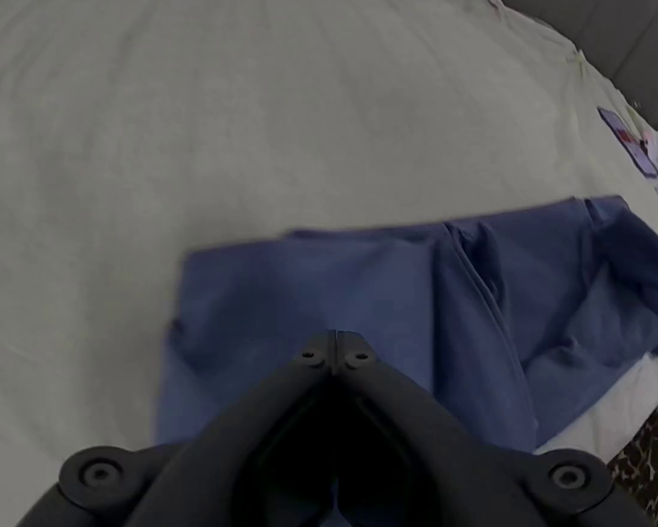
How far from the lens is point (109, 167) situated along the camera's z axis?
192 millimetres

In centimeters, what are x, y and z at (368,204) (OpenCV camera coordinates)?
(2.8, -4.0, 23.3)

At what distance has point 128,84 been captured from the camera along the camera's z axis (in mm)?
230

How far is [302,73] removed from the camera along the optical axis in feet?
0.955

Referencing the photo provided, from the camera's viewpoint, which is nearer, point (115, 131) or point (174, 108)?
point (115, 131)

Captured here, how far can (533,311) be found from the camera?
7.86 inches

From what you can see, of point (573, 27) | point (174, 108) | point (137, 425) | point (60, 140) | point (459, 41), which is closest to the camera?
point (137, 425)

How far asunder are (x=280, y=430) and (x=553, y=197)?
1.118 ft

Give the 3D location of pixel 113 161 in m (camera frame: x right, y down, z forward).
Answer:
(-0.146, -0.061, 0.194)

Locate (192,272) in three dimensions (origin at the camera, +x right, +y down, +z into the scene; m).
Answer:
(-0.071, 0.007, 0.172)

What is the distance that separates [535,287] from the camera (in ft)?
0.685

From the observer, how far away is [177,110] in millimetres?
230

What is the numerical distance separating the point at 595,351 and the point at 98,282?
303 millimetres

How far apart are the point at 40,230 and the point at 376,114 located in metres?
0.280

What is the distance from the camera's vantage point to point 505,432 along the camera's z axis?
14.4 centimetres

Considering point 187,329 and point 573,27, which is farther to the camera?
point 573,27

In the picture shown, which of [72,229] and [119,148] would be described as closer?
[72,229]

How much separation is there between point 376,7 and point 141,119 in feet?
1.451

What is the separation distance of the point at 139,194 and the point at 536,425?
265 millimetres

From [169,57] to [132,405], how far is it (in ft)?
0.957

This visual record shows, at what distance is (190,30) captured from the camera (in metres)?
0.290

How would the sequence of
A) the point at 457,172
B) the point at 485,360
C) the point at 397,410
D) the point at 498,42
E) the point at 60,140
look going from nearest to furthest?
the point at 397,410 → the point at 485,360 → the point at 60,140 → the point at 457,172 → the point at 498,42

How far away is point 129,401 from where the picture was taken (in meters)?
0.138
